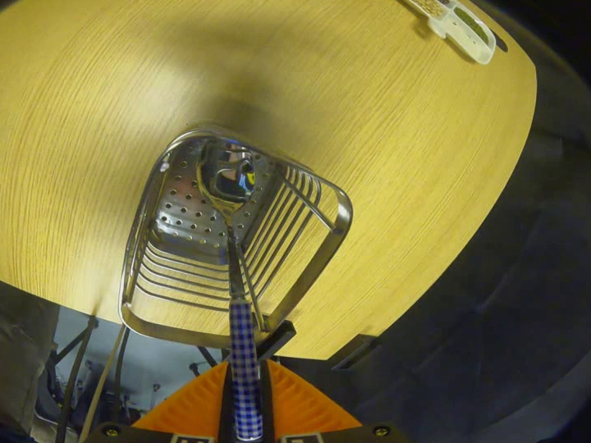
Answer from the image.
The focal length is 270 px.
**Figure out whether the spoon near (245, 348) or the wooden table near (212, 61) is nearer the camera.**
The spoon

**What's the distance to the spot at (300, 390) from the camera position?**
9.2 centimetres

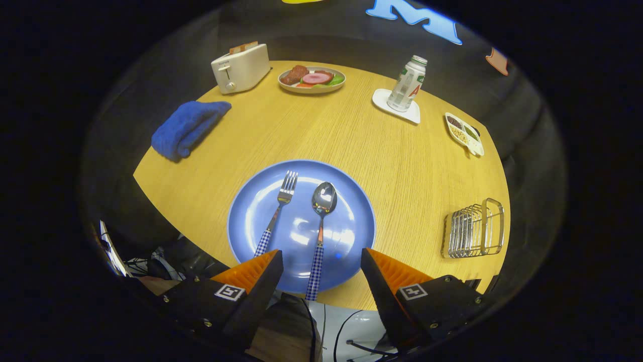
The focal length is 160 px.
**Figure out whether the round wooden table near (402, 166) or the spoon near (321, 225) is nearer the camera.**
The spoon

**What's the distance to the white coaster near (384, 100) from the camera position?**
38.7 centimetres

